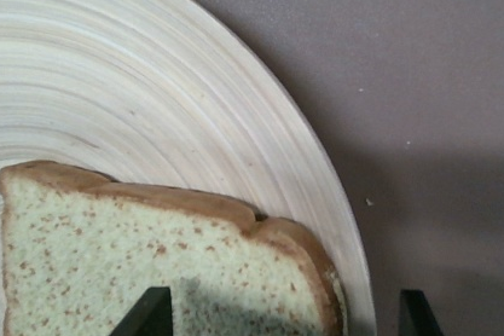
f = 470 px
1. What's the remaining forward stroke to the plate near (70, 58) in meters? Digits only.
0.027
2. Does the bread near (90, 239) lie on the left-hand or right-hand side of the gripper?
left
3. Vertical offset of the bread w.r.t. gripper axis, end-effector frame. Answer in meters. Digits only. Count up as positive.
+0.020
4. What lateral correction lines the TCP up with the plate in meters? Digits only. Positive means right.
-0.085
